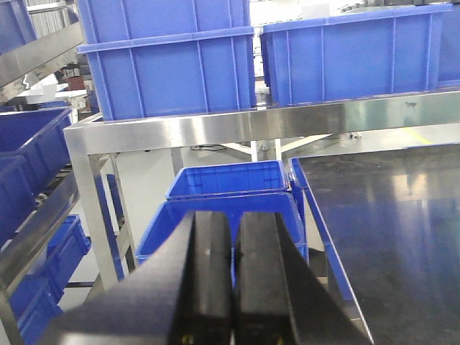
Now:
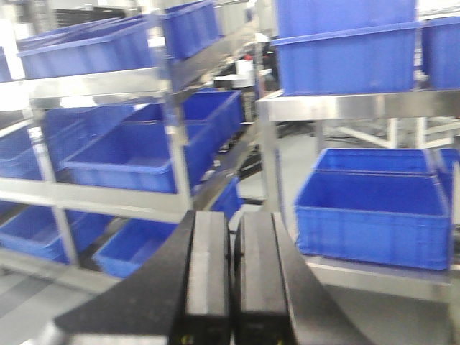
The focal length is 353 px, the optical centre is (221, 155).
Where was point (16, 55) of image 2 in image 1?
out of view
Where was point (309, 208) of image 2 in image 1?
hidden
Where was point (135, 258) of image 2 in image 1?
out of view
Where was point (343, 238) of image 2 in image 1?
hidden
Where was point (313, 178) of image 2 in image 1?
[164, 210]
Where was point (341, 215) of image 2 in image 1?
hidden
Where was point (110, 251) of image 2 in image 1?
out of view
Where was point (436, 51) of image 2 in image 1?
[274, 62]
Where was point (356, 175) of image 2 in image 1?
[212, 199]
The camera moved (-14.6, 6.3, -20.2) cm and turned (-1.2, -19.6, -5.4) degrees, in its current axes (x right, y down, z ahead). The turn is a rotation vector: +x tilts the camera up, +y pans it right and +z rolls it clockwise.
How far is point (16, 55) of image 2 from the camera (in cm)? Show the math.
Same point in image 1: out of view, so can't triangulate
Depth ≈ 122.7 cm
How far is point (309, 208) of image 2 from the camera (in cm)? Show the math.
Same point in image 1: hidden, so can't triangulate
Depth ≈ 106.7 cm
